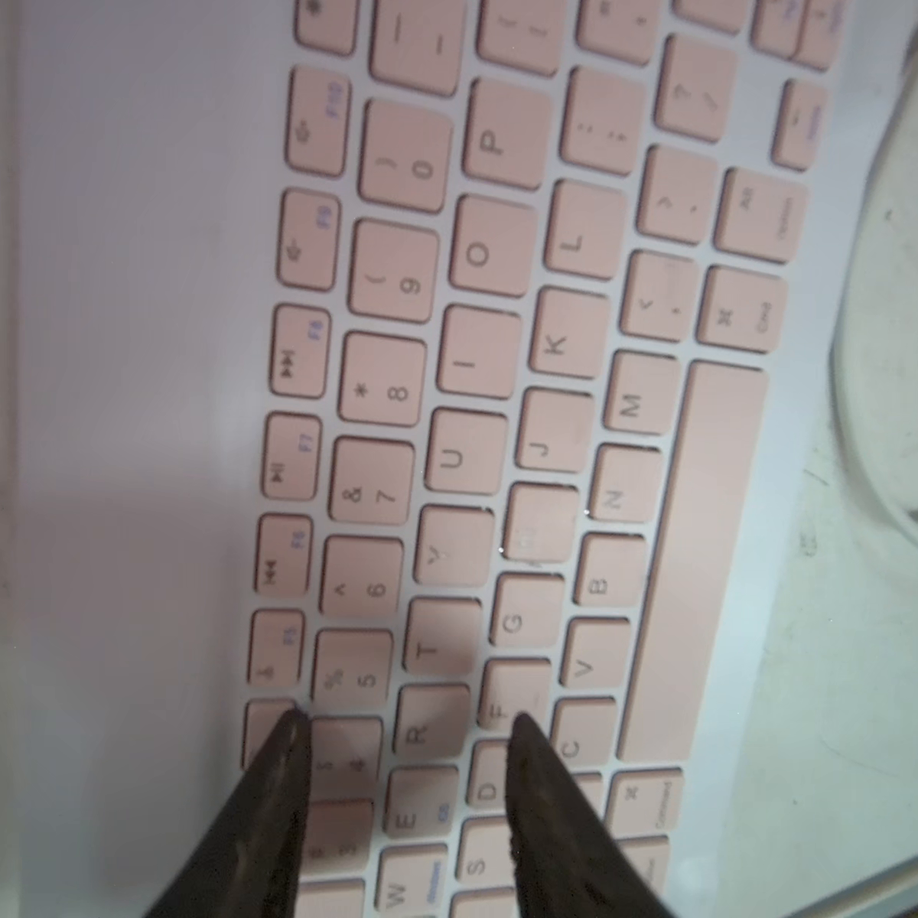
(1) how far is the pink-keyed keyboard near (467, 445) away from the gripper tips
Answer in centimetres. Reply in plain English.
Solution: Around 5.3 cm, I'd say.
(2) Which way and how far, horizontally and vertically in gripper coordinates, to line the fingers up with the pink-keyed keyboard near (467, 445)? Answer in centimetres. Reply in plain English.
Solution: Go 1.2 cm to the right and 4.7 cm up.
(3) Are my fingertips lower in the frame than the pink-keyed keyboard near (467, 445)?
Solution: Yes.
